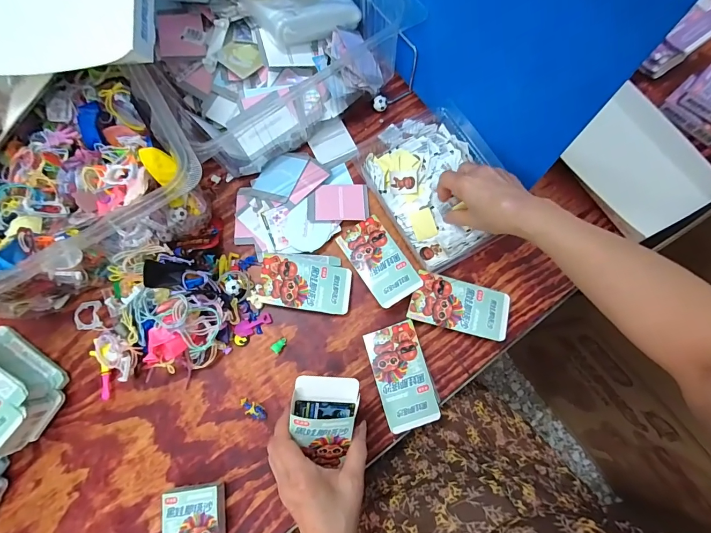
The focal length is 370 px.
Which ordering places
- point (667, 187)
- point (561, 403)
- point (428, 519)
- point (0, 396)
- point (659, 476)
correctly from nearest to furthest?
1. point (428, 519)
2. point (0, 396)
3. point (667, 187)
4. point (659, 476)
5. point (561, 403)

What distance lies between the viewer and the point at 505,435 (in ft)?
1.520

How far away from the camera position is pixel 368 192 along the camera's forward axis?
21.56 inches

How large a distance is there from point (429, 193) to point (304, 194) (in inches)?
7.08

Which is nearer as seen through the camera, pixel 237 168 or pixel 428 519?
pixel 428 519

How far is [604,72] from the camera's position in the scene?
334 mm

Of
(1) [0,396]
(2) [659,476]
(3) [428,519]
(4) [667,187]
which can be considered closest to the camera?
(3) [428,519]

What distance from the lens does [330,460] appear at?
15.44 inches

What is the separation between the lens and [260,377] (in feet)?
1.592

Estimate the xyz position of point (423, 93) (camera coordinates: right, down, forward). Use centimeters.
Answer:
(10.6, -26.8, 56.8)

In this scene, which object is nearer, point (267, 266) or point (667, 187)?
point (267, 266)

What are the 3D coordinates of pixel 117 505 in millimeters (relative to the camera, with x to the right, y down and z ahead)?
(-293, 295, 453)

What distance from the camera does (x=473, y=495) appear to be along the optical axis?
0.367 meters

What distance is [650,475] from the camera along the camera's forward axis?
2.554ft

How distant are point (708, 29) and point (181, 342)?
0.861 metres

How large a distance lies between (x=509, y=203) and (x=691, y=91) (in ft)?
1.276

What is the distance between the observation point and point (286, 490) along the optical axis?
13.92 inches

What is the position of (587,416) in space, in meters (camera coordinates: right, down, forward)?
(0.550, 0.356, 0.872)

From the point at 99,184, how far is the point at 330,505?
0.506 meters

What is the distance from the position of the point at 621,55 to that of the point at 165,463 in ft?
2.130

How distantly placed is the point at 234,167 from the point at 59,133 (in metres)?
0.243

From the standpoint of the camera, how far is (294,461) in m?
0.354

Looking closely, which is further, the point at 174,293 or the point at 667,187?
the point at 667,187
